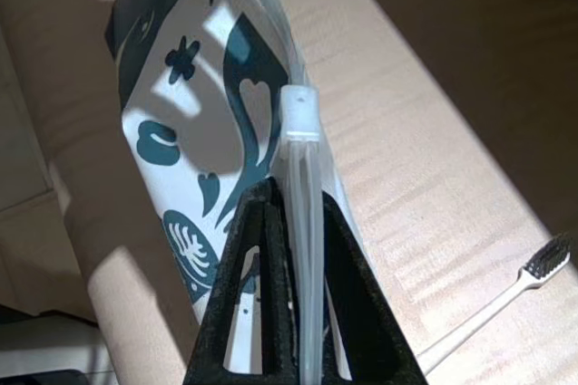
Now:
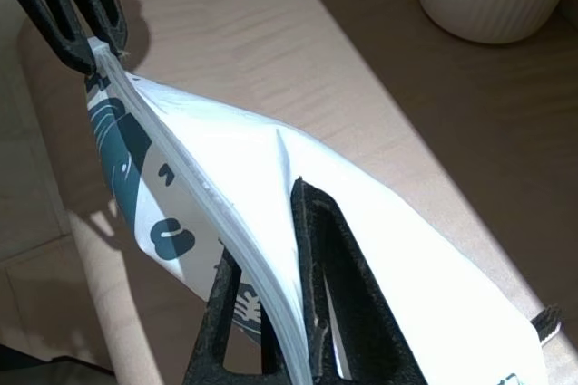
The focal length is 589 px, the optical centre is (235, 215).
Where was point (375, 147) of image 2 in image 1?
[371, 72]
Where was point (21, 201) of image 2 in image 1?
[5, 155]
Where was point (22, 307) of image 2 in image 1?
[9, 263]
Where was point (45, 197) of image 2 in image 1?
[30, 151]
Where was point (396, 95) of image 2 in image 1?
[394, 17]
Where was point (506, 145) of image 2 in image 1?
[512, 69]
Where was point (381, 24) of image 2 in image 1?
out of view
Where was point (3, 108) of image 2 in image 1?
out of view
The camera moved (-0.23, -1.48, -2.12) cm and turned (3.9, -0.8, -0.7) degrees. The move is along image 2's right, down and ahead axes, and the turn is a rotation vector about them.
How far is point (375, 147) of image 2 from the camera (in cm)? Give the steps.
Match in image 1: (371, 72)
Lens distortion: small
Corrected for the turn = (371, 72) rotated by (-3.9, 0.8, 0.7) degrees = (379, 115)
Disparity in y = 115 − 147 = -32 px
Pixels from centre = 115 − 215 = -100 px
Depth = (focal length × move down − pixels from centre × move ahead) ÷ disparity = (589 × (-1.48) − (-100) × (-2.12)) ÷ (-32) = (-871.72 − 212) ÷ (-32) = -1083.72 ÷ (-32) = 33.9 cm
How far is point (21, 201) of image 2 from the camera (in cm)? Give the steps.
Match in image 1: (5, 155)
Lens distortion: small
Corrected for the turn = (5, 155) rotated by (-3.9, 0.8, 0.7) degrees = (16, 193)
Disparity in y = 193 − 201 = -8 px, too small to triangulate
Depth ≈ 120.6 cm
